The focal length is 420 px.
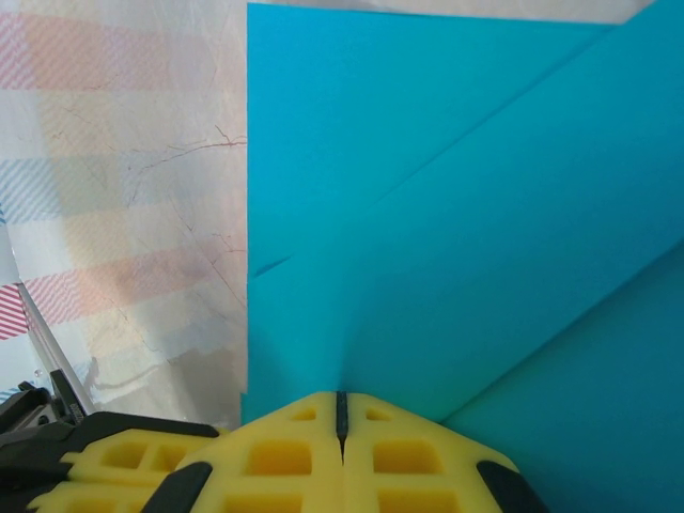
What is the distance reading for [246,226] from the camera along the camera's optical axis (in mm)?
109

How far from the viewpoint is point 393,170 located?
2.72 inches

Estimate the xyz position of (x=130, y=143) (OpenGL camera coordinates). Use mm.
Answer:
(-76, 42, -153)

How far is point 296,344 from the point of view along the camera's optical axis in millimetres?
101

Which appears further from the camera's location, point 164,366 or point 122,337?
point 122,337

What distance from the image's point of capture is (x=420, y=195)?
6.7cm

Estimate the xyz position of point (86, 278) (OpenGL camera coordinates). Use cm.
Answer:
(-15.7, -1.3, -26.2)

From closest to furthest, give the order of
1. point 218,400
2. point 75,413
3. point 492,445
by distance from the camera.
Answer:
1. point 492,445
2. point 218,400
3. point 75,413

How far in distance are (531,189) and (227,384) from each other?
12.0 centimetres

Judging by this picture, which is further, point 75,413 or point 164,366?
point 75,413

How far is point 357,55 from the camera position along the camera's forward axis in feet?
0.23

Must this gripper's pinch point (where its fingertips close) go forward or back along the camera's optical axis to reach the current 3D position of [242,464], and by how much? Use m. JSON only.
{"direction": "back", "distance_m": 0.029}

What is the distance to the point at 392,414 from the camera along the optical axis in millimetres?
78

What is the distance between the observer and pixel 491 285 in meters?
0.06

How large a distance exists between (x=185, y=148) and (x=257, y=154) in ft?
0.12

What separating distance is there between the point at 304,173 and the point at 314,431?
0.05m

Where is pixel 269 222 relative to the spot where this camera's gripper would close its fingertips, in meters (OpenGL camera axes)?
(-0.017, 0.043, -0.006)

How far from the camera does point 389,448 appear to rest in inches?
2.73

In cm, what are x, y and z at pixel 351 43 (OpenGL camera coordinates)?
(0.2, 3.6, -7.1)

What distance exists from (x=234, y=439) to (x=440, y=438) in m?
0.03

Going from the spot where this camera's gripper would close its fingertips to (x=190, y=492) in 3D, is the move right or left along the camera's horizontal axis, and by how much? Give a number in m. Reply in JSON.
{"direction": "left", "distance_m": 0.021}

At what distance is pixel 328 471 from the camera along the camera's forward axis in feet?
0.20

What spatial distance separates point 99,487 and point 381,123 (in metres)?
0.11

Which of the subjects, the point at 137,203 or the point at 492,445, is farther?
the point at 137,203

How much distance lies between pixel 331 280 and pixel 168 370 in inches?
5.13

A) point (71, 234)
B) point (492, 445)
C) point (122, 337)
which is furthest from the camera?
point (71, 234)

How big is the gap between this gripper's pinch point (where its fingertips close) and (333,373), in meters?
0.01
